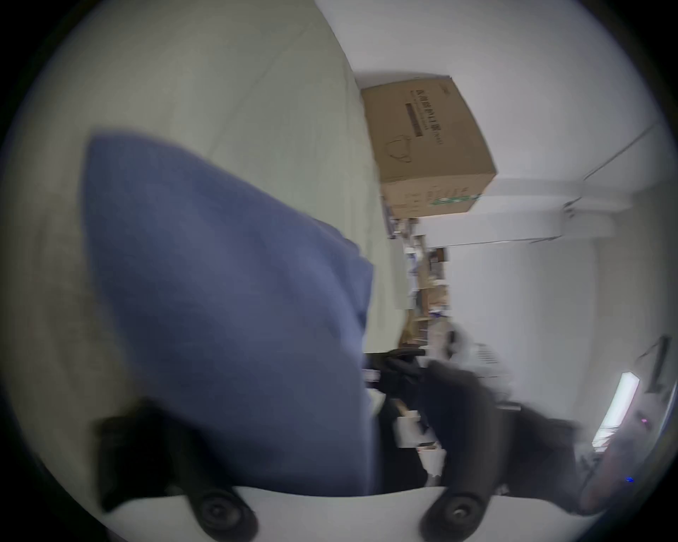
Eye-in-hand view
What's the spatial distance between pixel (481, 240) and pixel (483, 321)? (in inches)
51.8
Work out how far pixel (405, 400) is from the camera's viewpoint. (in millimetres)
189
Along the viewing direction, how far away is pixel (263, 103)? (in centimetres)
11.7
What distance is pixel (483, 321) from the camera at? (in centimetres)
264.1
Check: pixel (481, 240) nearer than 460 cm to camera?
Yep
